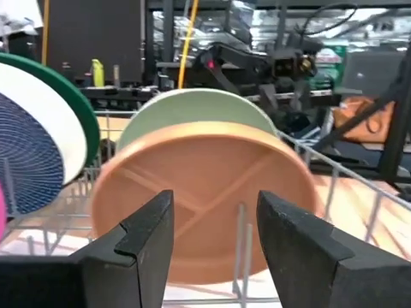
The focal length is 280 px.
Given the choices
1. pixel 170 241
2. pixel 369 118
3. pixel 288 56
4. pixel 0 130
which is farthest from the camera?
pixel 369 118

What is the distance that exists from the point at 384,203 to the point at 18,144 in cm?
67.8

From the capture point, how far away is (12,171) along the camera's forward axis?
1.077 ft

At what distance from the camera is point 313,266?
67mm

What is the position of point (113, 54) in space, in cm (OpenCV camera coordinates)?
(-112.8, -121.8, 331.9)

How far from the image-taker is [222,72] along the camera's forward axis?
838mm

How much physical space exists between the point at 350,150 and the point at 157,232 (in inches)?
36.64

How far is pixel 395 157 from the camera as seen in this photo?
712 millimetres

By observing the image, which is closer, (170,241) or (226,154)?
(170,241)

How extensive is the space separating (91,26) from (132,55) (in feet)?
1.925

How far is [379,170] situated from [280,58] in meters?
0.418

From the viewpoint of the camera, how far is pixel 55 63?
3349 millimetres

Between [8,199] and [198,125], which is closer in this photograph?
[198,125]

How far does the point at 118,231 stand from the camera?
0.230 feet

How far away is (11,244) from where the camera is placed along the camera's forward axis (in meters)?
0.383

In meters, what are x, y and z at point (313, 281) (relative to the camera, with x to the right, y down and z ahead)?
(0.025, 0.030, 0.067)

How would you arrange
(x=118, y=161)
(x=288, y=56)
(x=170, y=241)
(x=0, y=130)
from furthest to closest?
1. (x=288, y=56)
2. (x=0, y=130)
3. (x=118, y=161)
4. (x=170, y=241)

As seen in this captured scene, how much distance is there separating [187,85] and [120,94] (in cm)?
122.1

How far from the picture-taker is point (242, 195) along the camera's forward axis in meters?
0.241

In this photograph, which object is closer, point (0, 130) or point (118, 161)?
point (118, 161)

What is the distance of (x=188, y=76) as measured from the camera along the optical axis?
1.127 m

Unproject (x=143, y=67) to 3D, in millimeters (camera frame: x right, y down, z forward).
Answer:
(-764, -1062, 3354)

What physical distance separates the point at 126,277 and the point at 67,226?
18.11 inches
